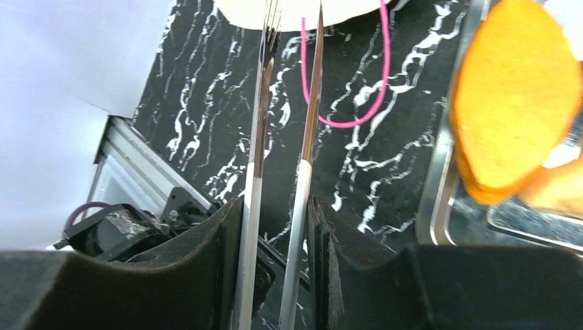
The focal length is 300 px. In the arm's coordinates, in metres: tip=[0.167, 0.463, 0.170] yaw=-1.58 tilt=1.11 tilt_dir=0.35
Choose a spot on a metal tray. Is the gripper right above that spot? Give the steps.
Metal tray: pixel (456, 221)
Where the gripper would land: (275, 202)
Error right in the image: about 0.067 m
Error up in the image: about -0.015 m
Image right, in the arm's axes = (cos(yaw), sin(yaw)) = (cos(-1.58), sin(-1.58)) = (-0.009, -1.000)
Image up, in the arm's axes = (-sin(yaw), cos(yaw)) = (1.000, -0.009)
Move = error right * image right + error up * image up = 0.067 * (-0.009, -1.000) + (-0.015) * (1.000, -0.009) = (-0.016, -0.067) m
Target = tip + move = (0.167, 0.463) + (-0.016, -0.067) = (0.151, 0.396) m
Distance to move = sqrt((-0.016)^2 + (-0.067)^2) = 0.069 m
Lined up (within 0.02 m)? 0.069 >= 0.02, so no
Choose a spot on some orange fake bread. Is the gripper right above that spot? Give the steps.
Orange fake bread: pixel (517, 95)
Where the gripper would land: (275, 202)
Error right in the image: about 0.108 m
Error up in the image: about 0.063 m
Image right, in the arm's axes = (cos(yaw), sin(yaw)) = (cos(-1.58), sin(-1.58)) = (-0.009, -1.000)
Image up, in the arm's axes = (-sin(yaw), cos(yaw)) = (1.000, -0.009)
Move = error right * image right + error up * image up = 0.108 * (-0.009, -1.000) + 0.063 * (1.000, -0.009) = (0.062, -0.109) m
Target = tip + move = (0.167, 0.463) + (0.062, -0.109) = (0.229, 0.354) m
Distance to move = sqrt(0.062^2 + (-0.109)^2) = 0.125 m
Lined up (within 0.02 m)? 0.125 >= 0.02, so no
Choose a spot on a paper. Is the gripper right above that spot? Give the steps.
Paper: pixel (243, 14)
Where the gripper would land: (275, 202)
Error right in the image: about -0.078 m
Error up in the image: about 0.163 m
Image right, in the arm's axes = (cos(yaw), sin(yaw)) = (cos(-1.58), sin(-1.58)) = (-0.009, -1.000)
Image up, in the arm's axes = (-sin(yaw), cos(yaw)) = (1.000, -0.009)
Move = error right * image right + error up * image up = -0.078 * (-0.009, -1.000) + 0.163 * (1.000, -0.009) = (0.164, 0.077) m
Target = tip + move = (0.167, 0.463) + (0.164, 0.077) = (0.331, 0.540) m
Distance to move = sqrt(0.164^2 + 0.077^2) = 0.181 m
Lined up (within 0.02 m)? 0.181 >= 0.02, so no
